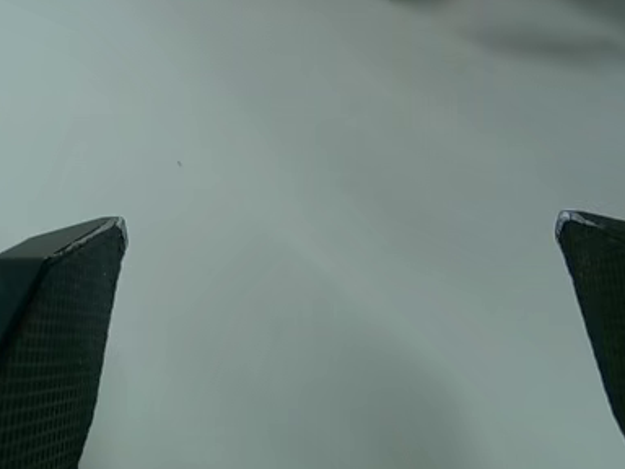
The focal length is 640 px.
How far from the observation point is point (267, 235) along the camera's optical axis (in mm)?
152

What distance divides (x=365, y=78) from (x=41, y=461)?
5.66 inches

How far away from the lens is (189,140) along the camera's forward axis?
0.163 m

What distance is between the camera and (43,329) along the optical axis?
0.069 m

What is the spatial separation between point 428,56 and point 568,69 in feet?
0.148

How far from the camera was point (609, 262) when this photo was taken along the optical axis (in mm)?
90

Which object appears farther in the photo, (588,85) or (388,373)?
(588,85)

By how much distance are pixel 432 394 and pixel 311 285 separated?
0.034 m

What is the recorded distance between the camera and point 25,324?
65mm

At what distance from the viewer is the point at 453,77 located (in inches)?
7.62

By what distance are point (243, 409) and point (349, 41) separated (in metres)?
0.119

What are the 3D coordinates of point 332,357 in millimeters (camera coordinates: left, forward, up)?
(-4, 138, -25)

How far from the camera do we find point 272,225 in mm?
153

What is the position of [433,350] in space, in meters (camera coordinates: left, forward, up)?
(-0.026, 0.141, -0.024)

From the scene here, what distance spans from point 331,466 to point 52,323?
0.071m

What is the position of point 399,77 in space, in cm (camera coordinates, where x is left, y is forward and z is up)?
(-2.6, 19.0, 4.7)

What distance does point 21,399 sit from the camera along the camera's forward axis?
0.213 feet

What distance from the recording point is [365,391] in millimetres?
136

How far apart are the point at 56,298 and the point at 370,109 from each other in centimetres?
12.5

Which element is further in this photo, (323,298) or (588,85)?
(588,85)
